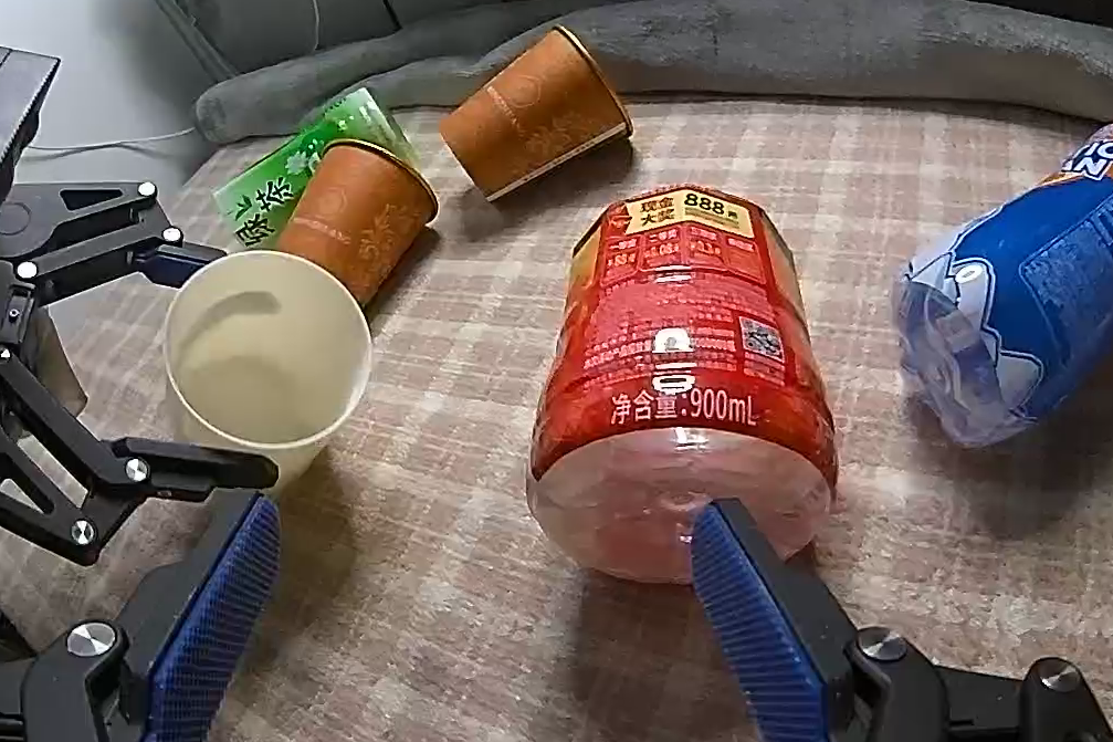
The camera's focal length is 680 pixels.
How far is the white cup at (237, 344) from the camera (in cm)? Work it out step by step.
Physical span ~ 7.8 cm
Endpoints: (170, 306), (353, 410)
Apparent span = sqrt((353 - 170)**2 + (410 - 306)**2) = 210 px
Depth = focal length * physical span / apparent span = 680 * 7.8 / 210 = 25.3 cm
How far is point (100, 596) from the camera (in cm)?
30.4
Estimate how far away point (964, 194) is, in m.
0.24
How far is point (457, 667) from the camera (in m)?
0.21
